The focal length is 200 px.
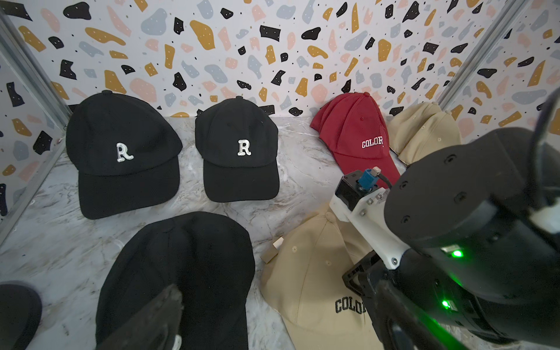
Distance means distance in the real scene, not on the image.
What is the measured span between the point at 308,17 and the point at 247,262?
1.732 feet

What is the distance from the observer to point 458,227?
84 millimetres

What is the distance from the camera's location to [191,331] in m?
0.23

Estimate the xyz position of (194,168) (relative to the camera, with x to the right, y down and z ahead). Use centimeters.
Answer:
(-18.0, -2.7, 43.3)

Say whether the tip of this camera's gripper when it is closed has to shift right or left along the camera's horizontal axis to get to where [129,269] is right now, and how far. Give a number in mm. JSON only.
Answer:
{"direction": "left", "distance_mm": 172}

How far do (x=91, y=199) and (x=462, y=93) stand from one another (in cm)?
107.7

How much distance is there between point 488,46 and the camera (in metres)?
0.59

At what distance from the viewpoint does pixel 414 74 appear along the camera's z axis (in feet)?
2.09

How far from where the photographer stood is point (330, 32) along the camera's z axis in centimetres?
50.2

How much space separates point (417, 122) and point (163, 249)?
65.6 centimetres

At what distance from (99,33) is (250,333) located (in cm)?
61.3

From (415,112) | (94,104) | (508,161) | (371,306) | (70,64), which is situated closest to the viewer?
(508,161)

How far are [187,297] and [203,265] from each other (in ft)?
0.12

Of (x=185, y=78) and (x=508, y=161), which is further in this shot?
(x=185, y=78)

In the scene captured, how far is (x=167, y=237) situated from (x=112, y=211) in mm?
184

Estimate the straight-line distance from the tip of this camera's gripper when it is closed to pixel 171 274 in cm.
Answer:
18.2

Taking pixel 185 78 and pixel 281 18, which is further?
pixel 185 78

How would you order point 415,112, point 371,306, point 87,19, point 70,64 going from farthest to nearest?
point 415,112
point 70,64
point 87,19
point 371,306

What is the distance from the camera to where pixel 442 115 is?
50.5 centimetres

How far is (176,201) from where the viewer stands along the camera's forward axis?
37.6cm

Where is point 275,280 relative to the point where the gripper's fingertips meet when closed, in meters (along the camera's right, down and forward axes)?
(-0.001, 0.074, 0.168)

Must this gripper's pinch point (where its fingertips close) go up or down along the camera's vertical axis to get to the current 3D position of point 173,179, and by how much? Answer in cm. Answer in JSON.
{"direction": "up", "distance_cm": 5.6}

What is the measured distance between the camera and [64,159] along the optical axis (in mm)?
404

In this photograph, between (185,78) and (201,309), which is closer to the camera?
(201,309)

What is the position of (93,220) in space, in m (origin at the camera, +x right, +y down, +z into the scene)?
(-0.311, 0.061, 0.332)

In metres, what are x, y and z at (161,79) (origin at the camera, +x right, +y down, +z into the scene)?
(-0.295, -0.246, 0.499)

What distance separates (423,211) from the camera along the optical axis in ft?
0.34
